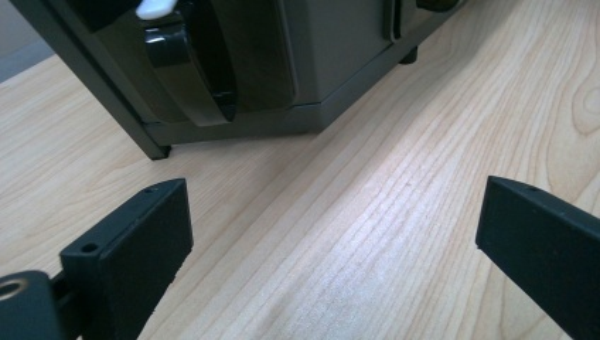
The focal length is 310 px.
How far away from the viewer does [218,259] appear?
0.12m

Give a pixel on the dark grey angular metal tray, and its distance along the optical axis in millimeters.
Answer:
(283, 64), 116 millimeters

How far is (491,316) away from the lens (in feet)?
0.32

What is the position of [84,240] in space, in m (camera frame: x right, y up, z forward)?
(-0.042, -0.014, 0.060)

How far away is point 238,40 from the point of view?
0.361ft

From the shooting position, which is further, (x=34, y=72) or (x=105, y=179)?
(x=34, y=72)

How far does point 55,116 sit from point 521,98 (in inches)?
11.25

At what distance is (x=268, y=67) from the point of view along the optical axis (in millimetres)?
118

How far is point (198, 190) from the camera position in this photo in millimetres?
149

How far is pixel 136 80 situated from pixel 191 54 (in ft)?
0.13

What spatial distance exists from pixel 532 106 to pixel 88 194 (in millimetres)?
229

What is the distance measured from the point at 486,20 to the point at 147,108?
212 millimetres

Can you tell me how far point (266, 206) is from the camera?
0.450 ft

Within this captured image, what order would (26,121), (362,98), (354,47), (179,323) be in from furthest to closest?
(26,121) > (362,98) > (354,47) > (179,323)

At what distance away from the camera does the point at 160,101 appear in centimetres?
12.6

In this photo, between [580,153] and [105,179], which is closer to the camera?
[580,153]

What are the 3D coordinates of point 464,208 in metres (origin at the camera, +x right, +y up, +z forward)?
(0.066, -0.015, 0.122)

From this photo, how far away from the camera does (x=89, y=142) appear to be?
0.612 feet
